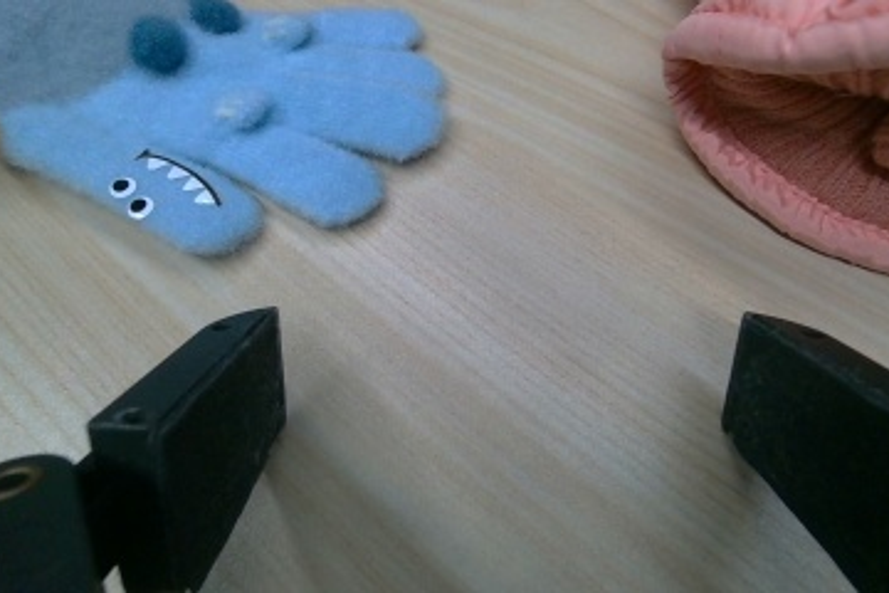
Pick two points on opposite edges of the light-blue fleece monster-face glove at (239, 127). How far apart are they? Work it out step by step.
True size: about 10.1 cm
Edge pixels: (1, 127), (443, 127)
Size in pixels = 443 - 1 = 442 px
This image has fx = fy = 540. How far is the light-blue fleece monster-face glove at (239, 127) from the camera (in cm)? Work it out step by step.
Distance = focal length * true size / size in pixels = 540 * 10.1 / 442 = 12.3 cm
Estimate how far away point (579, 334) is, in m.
0.110
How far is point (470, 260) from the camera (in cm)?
11.8
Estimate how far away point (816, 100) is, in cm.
10.9
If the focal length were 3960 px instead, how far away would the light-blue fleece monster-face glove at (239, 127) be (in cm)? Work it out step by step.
Distance = focal length * true size / size in pixels = 3960 * 10.1 / 442 = 90.5 cm
